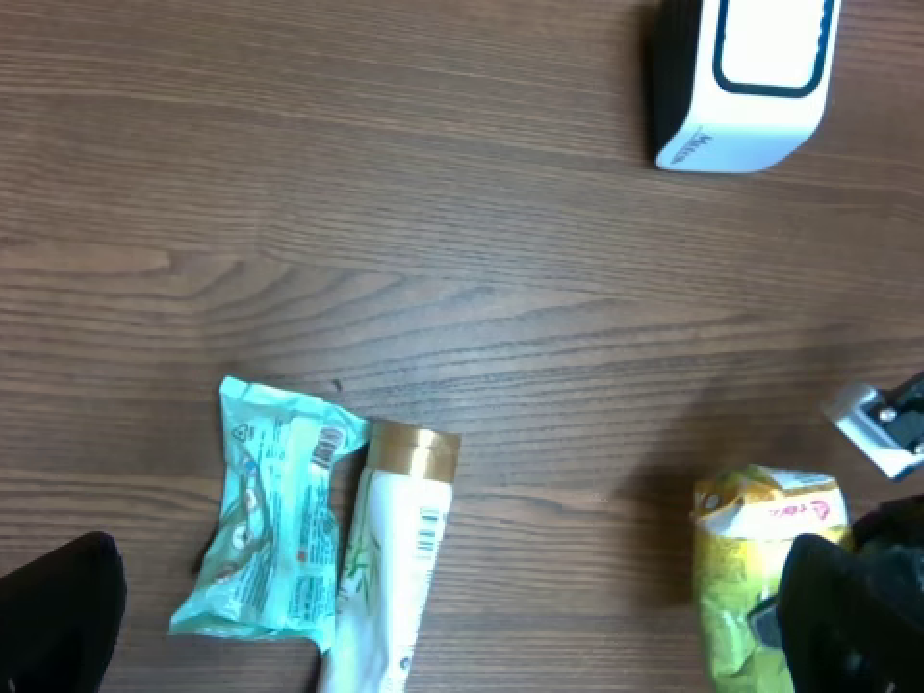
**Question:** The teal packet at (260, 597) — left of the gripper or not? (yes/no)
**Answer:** yes

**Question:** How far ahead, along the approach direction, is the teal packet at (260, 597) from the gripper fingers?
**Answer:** approx. 14.8 centimeters

